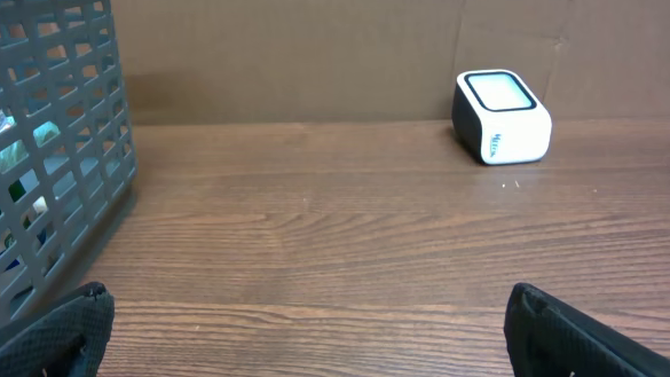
Measured along the approach axis, the fingertips are short of the basket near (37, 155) by 16.7 cm.
From the hand's current position, the basket is to the left.
